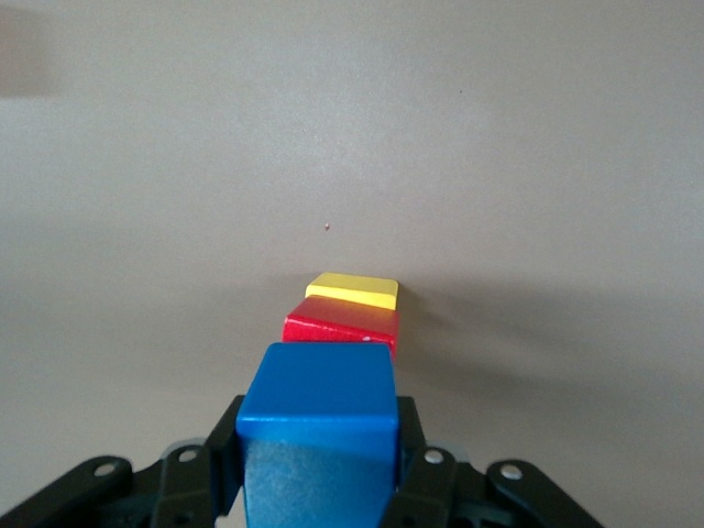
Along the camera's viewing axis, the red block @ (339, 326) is 185 mm out.
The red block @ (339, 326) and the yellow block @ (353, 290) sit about 52 mm from each other.
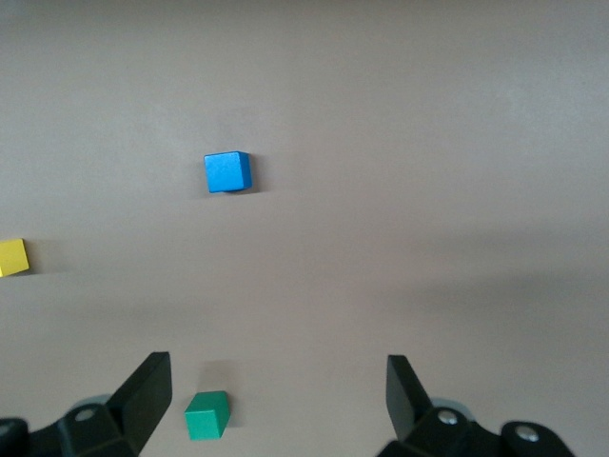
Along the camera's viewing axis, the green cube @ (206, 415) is 530 mm out.
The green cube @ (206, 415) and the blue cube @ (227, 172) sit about 350 mm from each other.
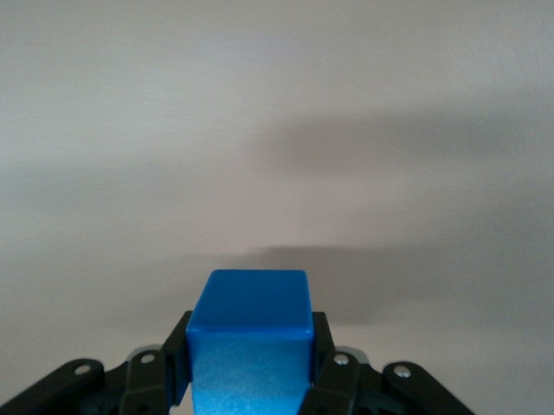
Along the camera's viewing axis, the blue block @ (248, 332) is 124 mm out.
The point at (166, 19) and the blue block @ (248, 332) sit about 162 mm from each other.
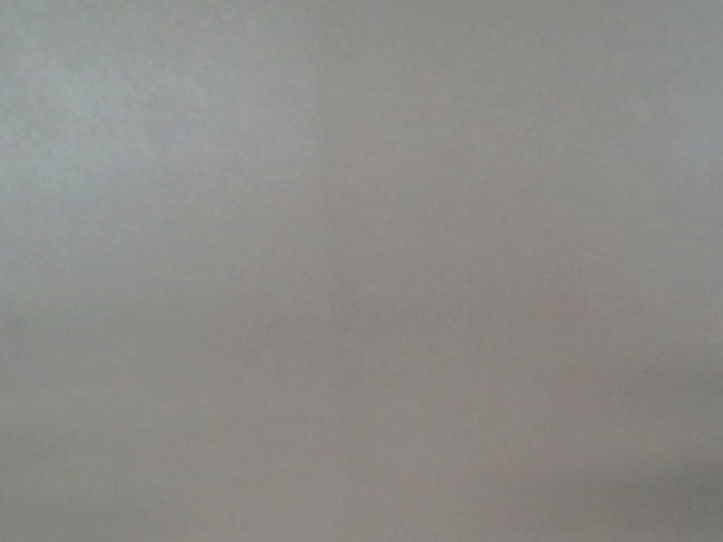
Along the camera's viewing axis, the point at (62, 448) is 594 mm out.
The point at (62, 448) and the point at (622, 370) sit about 407 mm from each other.
